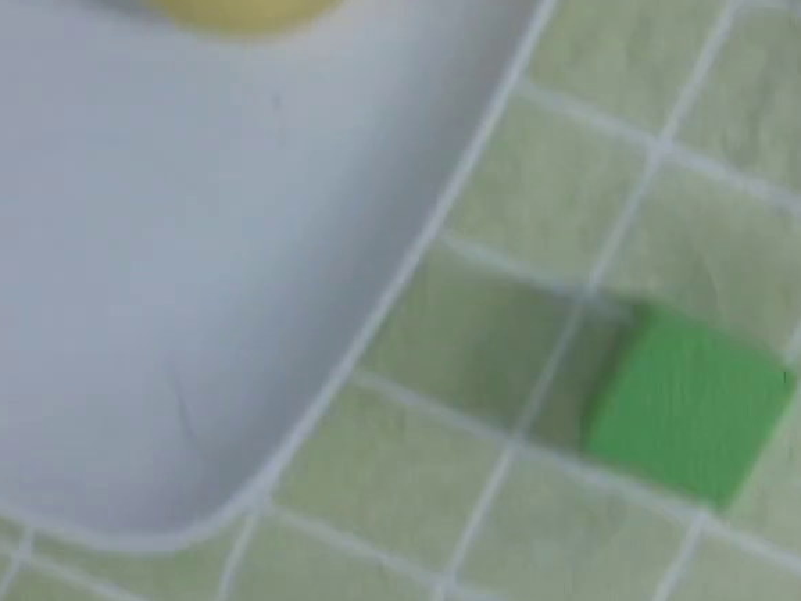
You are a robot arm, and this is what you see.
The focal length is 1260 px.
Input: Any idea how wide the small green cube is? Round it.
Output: 4 cm
